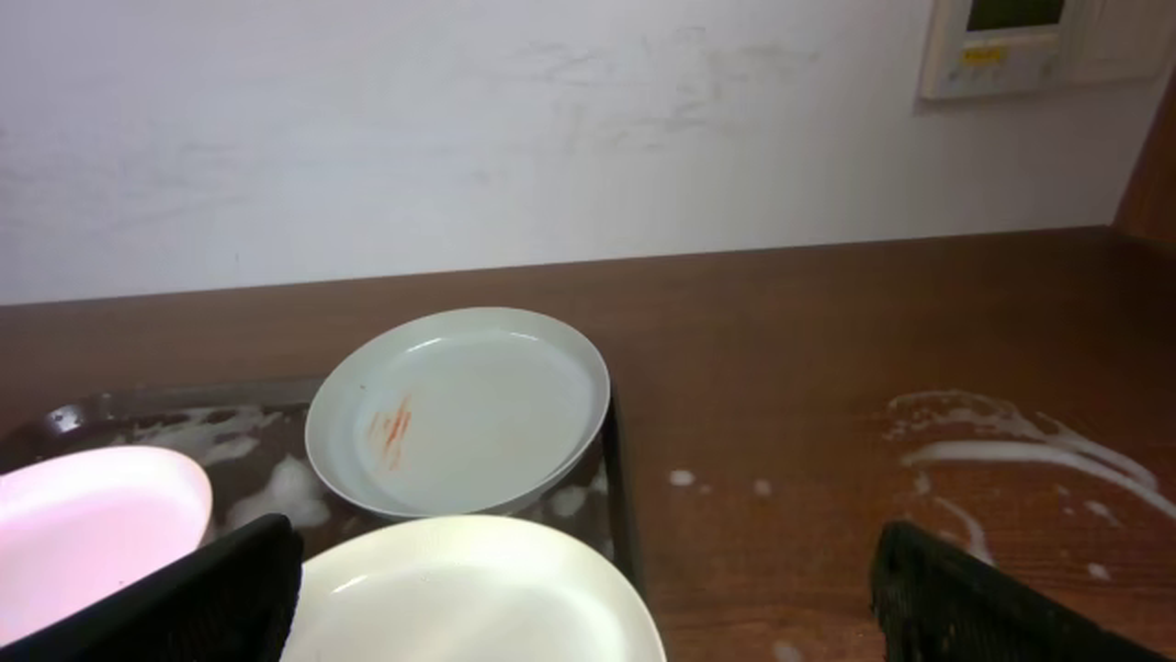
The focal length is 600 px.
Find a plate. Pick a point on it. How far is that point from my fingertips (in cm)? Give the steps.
Where the fingertips would meet: at (581, 548), depth: about 9.5 cm
Plate: at (454, 420), depth: about 38.6 cm
Forward = object depth - fingertip depth = 38.6 - 9.5 = 29.1 cm
Right of the fingertips: about -8.2 cm
Down from the fingertips: about 2.4 cm
Straight-line distance = sqrt(forward^2 + right^2 + down^2) = sqrt(29.1^2 + (-8.2)^2 + 2.4^2) = 30.3 cm
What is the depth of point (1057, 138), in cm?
57.9
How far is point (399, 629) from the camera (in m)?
0.27
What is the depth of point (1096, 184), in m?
0.60
